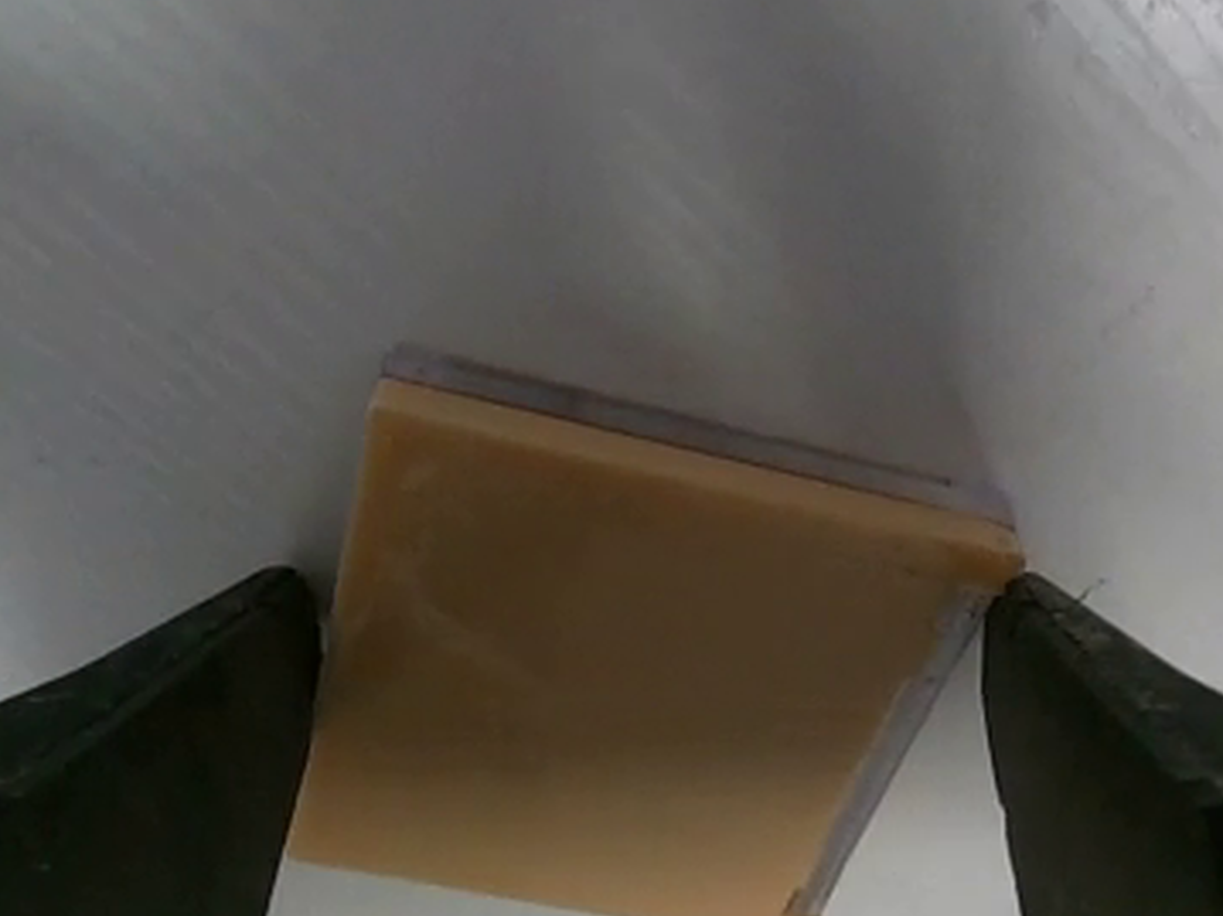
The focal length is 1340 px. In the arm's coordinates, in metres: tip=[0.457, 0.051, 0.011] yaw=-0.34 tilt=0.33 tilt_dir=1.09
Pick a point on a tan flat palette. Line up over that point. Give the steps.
Tan flat palette: at (635, 662)
Going straight down, the gripper lands at: (645, 599)
Offset right in the image ≈ -0.001 m
Offset up in the image ≈ 0.000 m
Image right, in the arm's axes = (cos(yaw), sin(yaw)) = (cos(-0.34), sin(-0.34)) = (0.943, -0.333)
Image up, in the arm's axes = (-sin(yaw), cos(yaw)) = (0.333, 0.943)
Move = offset right * image right + offset up * image up = -0.001 * (0.943, -0.333) + 0.000 * (0.333, 0.943) = (-0.001, 0.000) m
New position = tip + move = (0.457, 0.051) + (-0.001, 0.000) = (0.456, 0.051) m
Length of the move = sqrt((-0.001)^2 + 0.000^2) = 0.001 m
Lined up before moving (within 0.02 m)? 0.001 < 0.02, so yes
